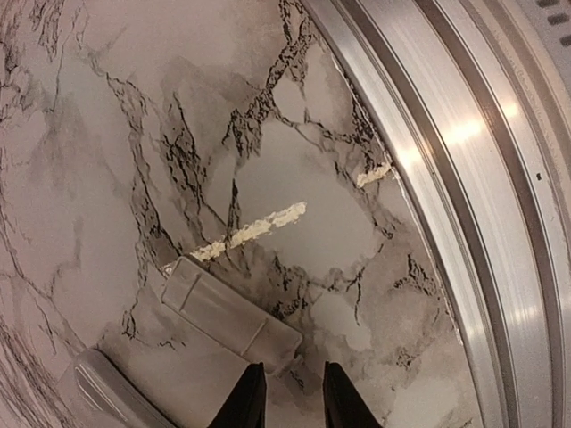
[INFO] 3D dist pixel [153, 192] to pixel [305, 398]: 10.3 cm
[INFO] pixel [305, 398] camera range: 10.9 cm
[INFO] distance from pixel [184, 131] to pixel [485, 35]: 12.4 cm
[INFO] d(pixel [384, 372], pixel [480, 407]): 5.5 cm
